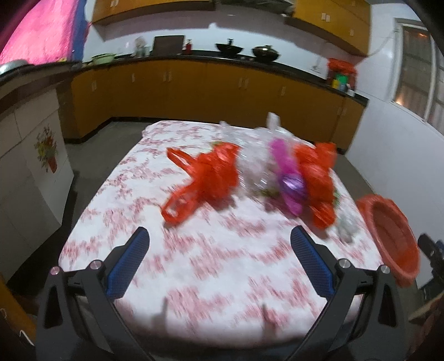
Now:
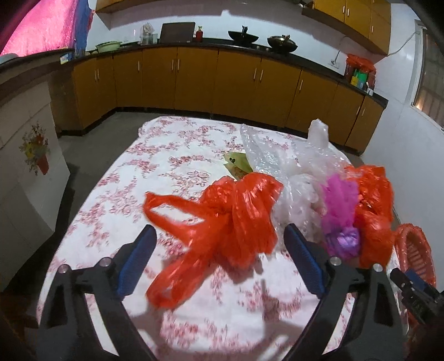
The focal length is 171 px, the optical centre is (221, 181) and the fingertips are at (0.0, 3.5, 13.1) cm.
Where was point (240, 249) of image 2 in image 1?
[218, 180]
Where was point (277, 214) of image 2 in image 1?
[241, 167]
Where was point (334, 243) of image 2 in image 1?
[283, 185]
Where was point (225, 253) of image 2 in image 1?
[210, 192]
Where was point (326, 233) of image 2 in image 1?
[277, 180]
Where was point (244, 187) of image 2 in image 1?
[218, 147]
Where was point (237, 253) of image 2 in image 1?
[216, 186]
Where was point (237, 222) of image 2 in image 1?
[214, 164]
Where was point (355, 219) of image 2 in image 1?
[297, 169]
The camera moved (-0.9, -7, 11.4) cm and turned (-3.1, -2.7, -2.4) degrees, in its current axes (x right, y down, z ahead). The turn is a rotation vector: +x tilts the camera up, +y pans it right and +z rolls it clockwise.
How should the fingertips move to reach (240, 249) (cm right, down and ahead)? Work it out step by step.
Same point in image 1: (218, 180)
Lens distortion: small
Corrected for the turn = (218, 180) rotated by (3.1, 2.7, 2.4) degrees = (226, 171)
Disparity in y = 171 − 249 = -78 px
Pixels from centre = 171 − 181 = -10 px
Depth = (focal length × move down − pixels from centre × move ahead) ÷ disparity = (171 × (-7) − (-10) × 11.4) ÷ (-78) = (-1197 − (-114)) ÷ (-78) = -1083 ÷ (-78) = 13.9 cm
Right of the camera ≈ 1.7 cm
Down from the camera ≈ 5.9 cm
Offset = (right, down, depth) − fingertips = (1.7, 5.9, 13.9) − (0.0, 3.5, 13.1) = (1.7, 2.4, 0.8) cm
If I closed now, would that point be between the fingertips? no
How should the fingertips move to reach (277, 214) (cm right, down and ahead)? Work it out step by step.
Same point in image 1: (241, 167)
Lens distortion: small
Corrected for the turn = (241, 167) rotated by (3.1, 2.7, 2.4) degrees = (250, 159)
Disparity in y = 159 − 214 = -55 px
Pixels from centre = 159 − 181 = -22 px
Depth = (focal length × move down − pixels from centre × move ahead) ÷ disparity = (171 × (-7) − (-22) × 11.4) ÷ (-55) = (-1197 − (-250.8)) ÷ (-55) = -946.2 ÷ (-55) = 17.2 cm
Right of the camera ≈ 6.0 cm
Down from the camera ≈ 3.5 cm
Offset = (right, down, depth) − fingertips = (6.0, 3.5, 17.2) − (0.0, 3.5, 13.1) = (6.0, 0.0, 4.1) cm
If I closed now, would that point be between the fingertips? no
